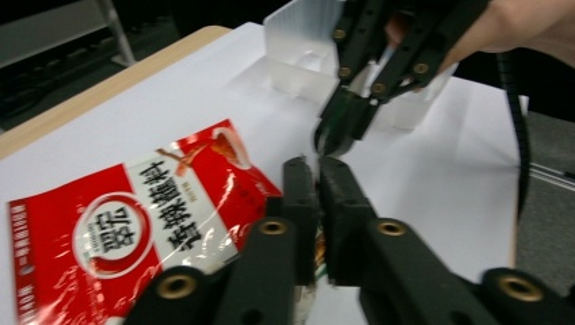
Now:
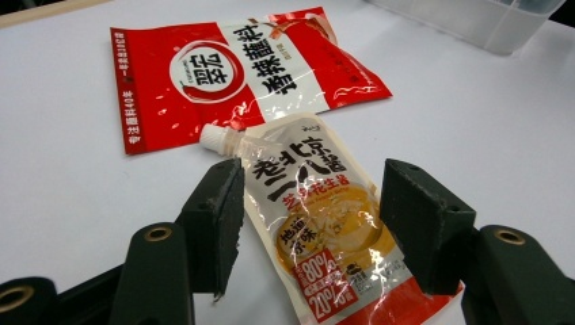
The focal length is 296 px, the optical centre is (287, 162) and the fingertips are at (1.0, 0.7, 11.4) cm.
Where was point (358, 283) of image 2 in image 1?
out of view
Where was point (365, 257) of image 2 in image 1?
out of view
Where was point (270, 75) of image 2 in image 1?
[176, 225]
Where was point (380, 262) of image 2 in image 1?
out of view
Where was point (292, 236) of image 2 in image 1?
out of view
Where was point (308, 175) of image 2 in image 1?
out of view
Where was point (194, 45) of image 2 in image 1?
[99, 201]
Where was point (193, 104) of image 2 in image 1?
[99, 282]
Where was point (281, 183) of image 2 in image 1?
out of view
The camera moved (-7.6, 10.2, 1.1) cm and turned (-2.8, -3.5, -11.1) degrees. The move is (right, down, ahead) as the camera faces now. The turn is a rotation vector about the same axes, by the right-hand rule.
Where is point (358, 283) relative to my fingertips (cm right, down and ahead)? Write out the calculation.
Match in image 1: out of view, so can't triangulate
Estimated depth ≈ 15.0 cm
Right of the camera = (x - centre x) * depth / focal length = (358 - 287) * 15.0 / 296 = 3.6 cm
Down from the camera = (y - centre y) * depth / focal length = (283 - 162) * 15.0 / 296 = 6.1 cm
From the fingertips = (right, down, depth) - fingertips = (3.6, 6.1, 15.0) - (1.0, 0.7, 11.4) = (2.6, 5.4, 3.6) cm
If I closed now, would that point be between the fingertips? no
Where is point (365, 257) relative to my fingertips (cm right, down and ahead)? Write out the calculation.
Match in image 1: out of view, so can't triangulate
Estimated depth ≈ 15.7 cm
Right of the camera = (x - centre x) * depth / focal length = (365 - 287) * 15.7 / 296 = 4.1 cm
Down from the camera = (y - centre y) * depth / focal length = (257 - 162) * 15.7 / 296 = 5.0 cm
From the fingertips = (right, down, depth) - fingertips = (4.1, 5.0, 15.7) - (1.0, 0.7, 11.4) = (3.1, 4.3, 4.3) cm
If I closed now, would that point be between the fingertips? no
